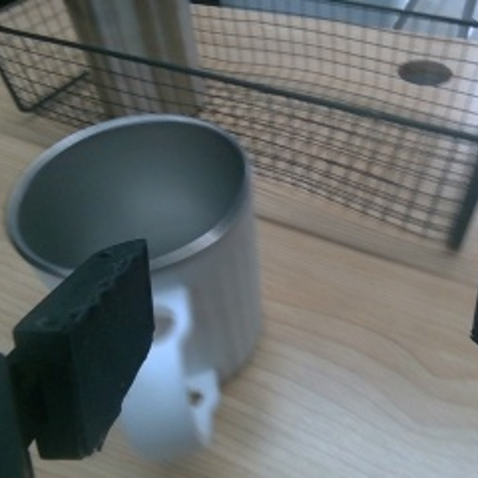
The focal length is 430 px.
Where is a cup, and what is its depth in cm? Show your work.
Pixel: (144, 178)
Endpoints: (87, 129), (232, 372)
Size in pixels = √((232 − 87)² + (372 − 129)²) = 283 px
True size ≈ 12.4 cm
Depth = focal length × true size / size in pixels = 430 × 12.4 / 283 = 18.8 cm
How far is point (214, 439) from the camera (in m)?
0.193
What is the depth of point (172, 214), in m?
0.216
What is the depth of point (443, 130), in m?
0.202
